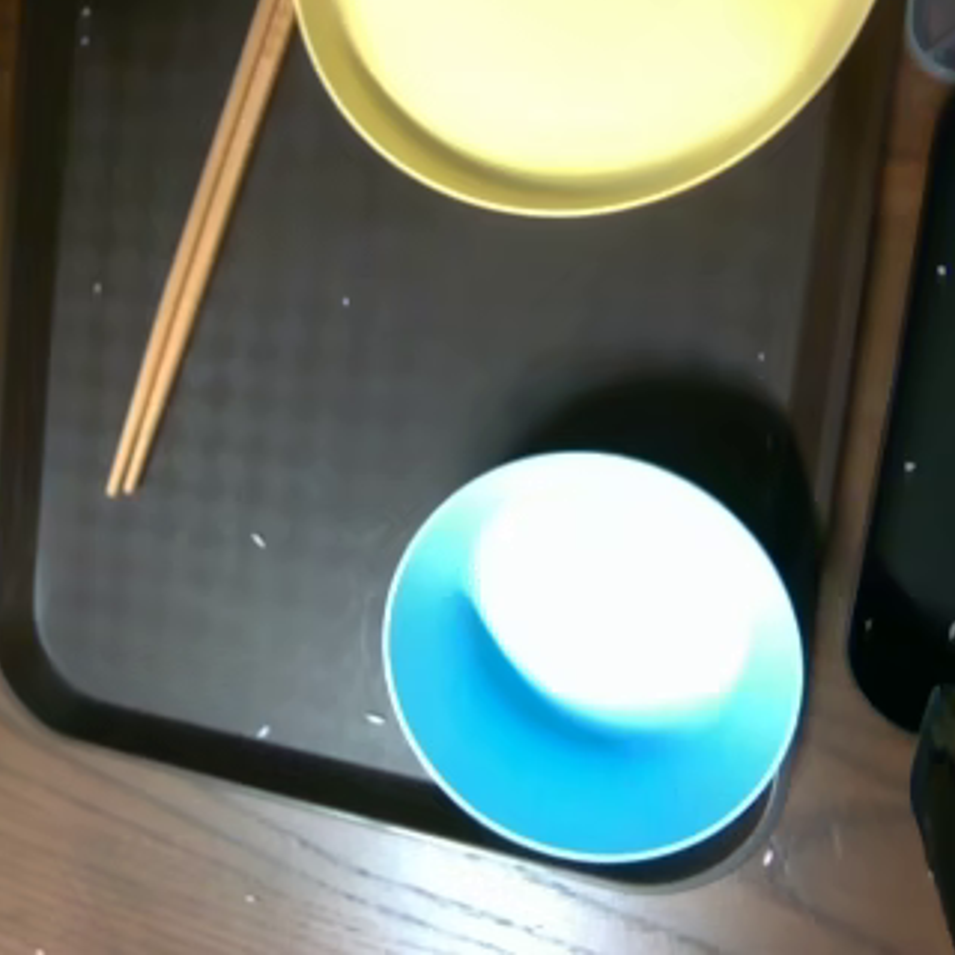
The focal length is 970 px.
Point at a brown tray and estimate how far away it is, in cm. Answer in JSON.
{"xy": [437, 338], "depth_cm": 33.4}
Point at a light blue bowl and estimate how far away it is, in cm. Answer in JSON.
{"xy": [607, 795], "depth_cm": 30.1}
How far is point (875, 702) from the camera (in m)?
0.300
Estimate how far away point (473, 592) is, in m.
0.323
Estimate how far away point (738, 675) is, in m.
0.296
